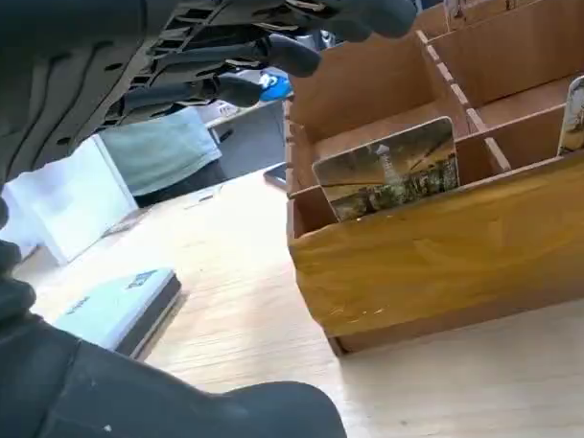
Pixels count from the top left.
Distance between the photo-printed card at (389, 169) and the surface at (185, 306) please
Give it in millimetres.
Around 222 mm.
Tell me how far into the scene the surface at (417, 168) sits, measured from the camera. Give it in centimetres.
The depth is 16.0 cm.
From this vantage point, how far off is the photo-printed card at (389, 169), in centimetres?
That's 16.0 cm.
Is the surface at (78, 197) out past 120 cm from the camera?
No.
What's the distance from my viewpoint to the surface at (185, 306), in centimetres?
32.5 cm or so.
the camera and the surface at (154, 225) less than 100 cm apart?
Yes.
